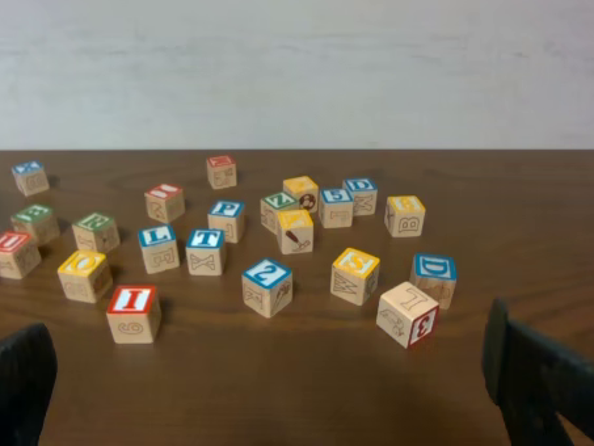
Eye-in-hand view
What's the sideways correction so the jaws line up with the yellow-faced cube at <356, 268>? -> Estimate: 71 millimeters right.
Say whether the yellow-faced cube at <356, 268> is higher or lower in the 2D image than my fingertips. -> The yellow-faced cube at <356, 268> is higher in the 2D image.
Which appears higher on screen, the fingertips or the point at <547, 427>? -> The fingertips are higher in the picture.
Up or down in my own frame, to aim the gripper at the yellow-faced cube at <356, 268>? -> Shift down.
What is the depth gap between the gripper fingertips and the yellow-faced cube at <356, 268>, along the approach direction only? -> 219 millimeters ahead.
